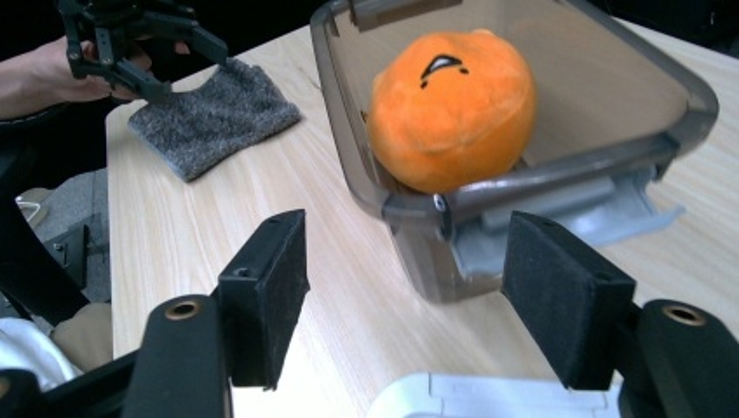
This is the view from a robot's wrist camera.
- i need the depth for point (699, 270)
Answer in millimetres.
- 241 mm
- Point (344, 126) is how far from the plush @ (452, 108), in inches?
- 3.0 in
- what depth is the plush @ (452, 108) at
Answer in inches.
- 9.0 in
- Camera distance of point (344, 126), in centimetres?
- 19.2 cm
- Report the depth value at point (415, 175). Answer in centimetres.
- 25.7 cm
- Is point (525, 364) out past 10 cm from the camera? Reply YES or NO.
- YES
